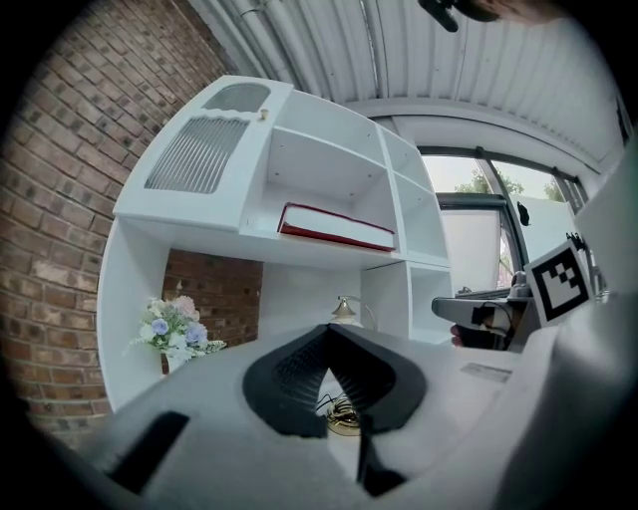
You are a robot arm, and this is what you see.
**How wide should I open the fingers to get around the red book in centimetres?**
Approx. 6.0 centimetres.

